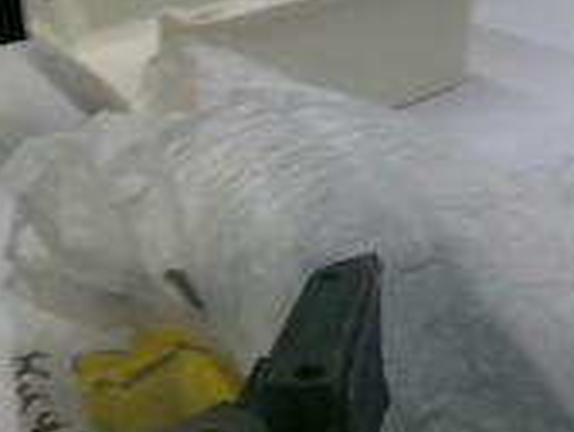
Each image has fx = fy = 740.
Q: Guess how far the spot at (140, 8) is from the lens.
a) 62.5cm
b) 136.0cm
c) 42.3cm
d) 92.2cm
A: a
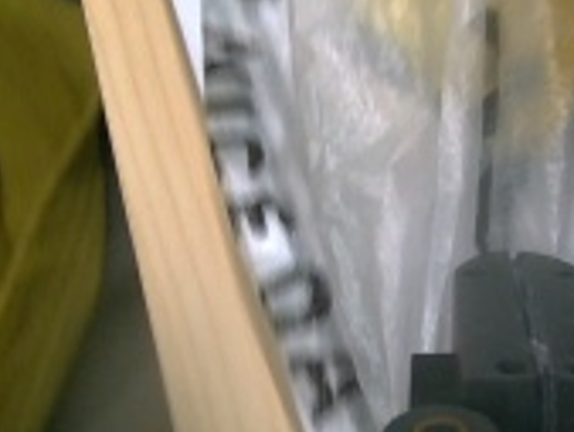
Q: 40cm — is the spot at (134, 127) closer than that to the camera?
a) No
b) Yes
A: b
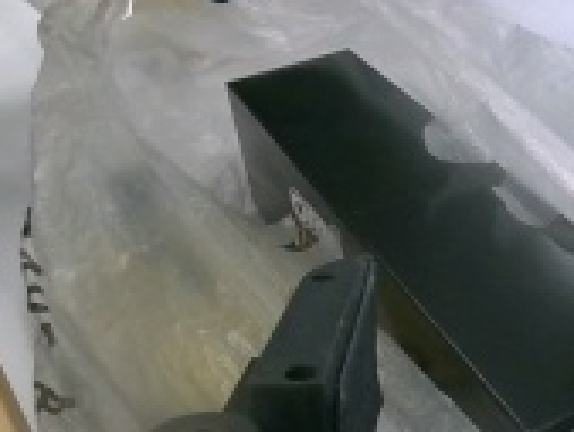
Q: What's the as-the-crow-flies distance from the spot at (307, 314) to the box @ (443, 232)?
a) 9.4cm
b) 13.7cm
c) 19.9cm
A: a
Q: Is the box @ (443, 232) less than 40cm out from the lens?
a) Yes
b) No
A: a
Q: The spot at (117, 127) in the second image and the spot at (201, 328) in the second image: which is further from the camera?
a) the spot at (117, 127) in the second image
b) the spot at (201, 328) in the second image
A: a
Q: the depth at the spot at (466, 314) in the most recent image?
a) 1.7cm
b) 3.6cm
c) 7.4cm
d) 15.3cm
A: d
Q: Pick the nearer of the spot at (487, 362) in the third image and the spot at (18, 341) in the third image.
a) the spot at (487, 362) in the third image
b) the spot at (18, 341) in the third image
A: a
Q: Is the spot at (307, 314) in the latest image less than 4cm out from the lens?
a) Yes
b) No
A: b
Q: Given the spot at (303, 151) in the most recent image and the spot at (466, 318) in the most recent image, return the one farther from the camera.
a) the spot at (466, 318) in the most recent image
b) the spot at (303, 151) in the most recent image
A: b
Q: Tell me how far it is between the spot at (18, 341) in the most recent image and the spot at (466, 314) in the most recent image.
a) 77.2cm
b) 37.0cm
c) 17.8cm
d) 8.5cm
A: c
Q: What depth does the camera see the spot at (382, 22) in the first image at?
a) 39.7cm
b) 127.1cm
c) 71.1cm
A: a
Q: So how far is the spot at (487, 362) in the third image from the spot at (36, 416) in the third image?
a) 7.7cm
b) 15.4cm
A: b
